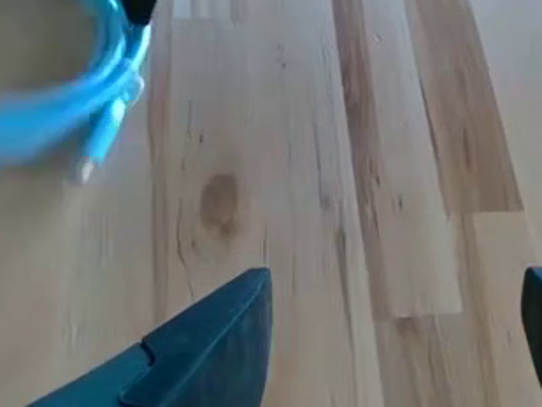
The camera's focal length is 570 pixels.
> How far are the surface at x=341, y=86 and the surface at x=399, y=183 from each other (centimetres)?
About 6 centimeters, straight-line.
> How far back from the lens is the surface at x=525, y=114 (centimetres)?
The surface at x=525, y=114 sits about 30 centimeters away.
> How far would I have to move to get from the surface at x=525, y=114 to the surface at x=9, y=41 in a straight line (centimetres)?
~27 centimeters
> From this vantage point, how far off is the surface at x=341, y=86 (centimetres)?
Looks like 30 centimeters.
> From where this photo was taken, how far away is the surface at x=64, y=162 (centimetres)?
Maybe 27 centimeters.
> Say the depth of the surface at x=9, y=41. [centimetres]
Somewhere near 30 centimeters.
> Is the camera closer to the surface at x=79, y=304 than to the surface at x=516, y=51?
yes
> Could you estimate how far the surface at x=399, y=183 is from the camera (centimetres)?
It's about 28 centimeters away.
